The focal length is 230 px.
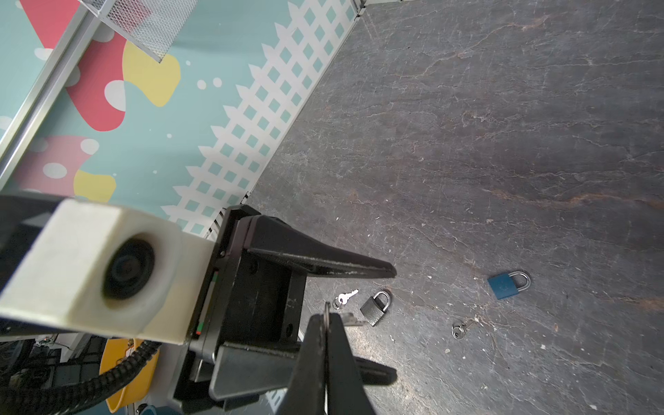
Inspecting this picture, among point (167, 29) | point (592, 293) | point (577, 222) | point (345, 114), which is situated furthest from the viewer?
point (345, 114)

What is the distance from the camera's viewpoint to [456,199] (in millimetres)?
363

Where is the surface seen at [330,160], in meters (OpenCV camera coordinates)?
(0.008, -0.083, 0.542)

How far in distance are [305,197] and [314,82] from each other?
401 mm

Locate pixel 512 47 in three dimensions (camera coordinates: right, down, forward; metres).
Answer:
(0.314, -0.239, 0.391)

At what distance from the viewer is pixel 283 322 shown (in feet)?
0.497

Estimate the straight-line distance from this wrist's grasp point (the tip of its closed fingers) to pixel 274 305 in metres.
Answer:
0.070

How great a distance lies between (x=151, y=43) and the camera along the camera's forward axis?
37.8cm

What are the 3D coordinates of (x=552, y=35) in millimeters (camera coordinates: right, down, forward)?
(353, -238, 362)

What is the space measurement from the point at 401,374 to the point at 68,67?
721mm

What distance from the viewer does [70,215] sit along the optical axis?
2.50 inches

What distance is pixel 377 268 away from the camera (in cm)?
11.7

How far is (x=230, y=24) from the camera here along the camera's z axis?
54.8 centimetres

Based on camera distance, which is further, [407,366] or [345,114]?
[345,114]

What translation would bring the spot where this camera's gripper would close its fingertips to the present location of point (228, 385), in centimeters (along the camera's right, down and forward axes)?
(-4.3, 2.8, 1.0)

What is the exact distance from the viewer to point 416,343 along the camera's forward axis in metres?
0.331

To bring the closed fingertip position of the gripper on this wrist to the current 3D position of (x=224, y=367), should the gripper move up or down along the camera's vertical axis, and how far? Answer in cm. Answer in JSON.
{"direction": "down", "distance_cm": 2.2}

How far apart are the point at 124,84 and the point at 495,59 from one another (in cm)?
71.4

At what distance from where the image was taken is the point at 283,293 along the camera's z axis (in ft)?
0.518

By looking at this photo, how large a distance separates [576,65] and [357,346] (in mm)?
506

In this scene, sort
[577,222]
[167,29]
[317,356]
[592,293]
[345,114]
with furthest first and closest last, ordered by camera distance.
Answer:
[345,114]
[167,29]
[577,222]
[592,293]
[317,356]

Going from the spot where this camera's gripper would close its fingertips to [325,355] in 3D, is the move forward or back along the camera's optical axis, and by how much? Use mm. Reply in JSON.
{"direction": "back", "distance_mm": 23}

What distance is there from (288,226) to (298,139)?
20.91 inches

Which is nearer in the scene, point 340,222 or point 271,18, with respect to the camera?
point 340,222

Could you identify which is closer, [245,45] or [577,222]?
[577,222]

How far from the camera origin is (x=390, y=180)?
43.8 cm

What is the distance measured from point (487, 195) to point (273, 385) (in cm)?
36.2
